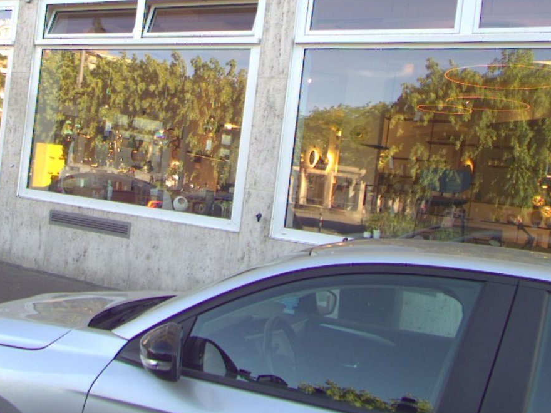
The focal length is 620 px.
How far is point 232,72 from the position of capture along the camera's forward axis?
47.1ft

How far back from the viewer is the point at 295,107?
653cm

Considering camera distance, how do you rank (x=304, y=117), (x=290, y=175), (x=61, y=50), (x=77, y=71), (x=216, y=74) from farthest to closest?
(x=77, y=71) → (x=216, y=74) → (x=61, y=50) → (x=304, y=117) → (x=290, y=175)

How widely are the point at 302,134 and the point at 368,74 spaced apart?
5.27 metres

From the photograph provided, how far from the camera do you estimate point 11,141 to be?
787 cm

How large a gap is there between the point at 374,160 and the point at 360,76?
153 centimetres

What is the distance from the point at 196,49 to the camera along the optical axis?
22.7 ft

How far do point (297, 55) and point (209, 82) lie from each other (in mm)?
6094

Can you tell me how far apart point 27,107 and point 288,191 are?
3805 mm

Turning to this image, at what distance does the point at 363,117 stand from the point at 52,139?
19.3 feet

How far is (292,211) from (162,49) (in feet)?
7.77

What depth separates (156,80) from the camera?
16.5 m

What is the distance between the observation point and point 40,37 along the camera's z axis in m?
7.78

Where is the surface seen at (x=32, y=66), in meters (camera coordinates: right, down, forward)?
(-3.22, -1.80, 7.78)

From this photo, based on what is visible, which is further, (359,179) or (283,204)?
(359,179)

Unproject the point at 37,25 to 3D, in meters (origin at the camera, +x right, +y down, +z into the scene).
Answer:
(-3.15, -2.33, 7.78)

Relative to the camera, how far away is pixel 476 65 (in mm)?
6834

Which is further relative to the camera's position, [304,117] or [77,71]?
[77,71]

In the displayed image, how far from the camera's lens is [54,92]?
8146 millimetres

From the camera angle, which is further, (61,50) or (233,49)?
(61,50)

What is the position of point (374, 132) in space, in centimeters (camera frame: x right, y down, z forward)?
(173, -129, 1168)

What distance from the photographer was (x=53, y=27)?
7.83m

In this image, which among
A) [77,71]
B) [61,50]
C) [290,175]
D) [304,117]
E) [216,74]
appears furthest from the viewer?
[77,71]
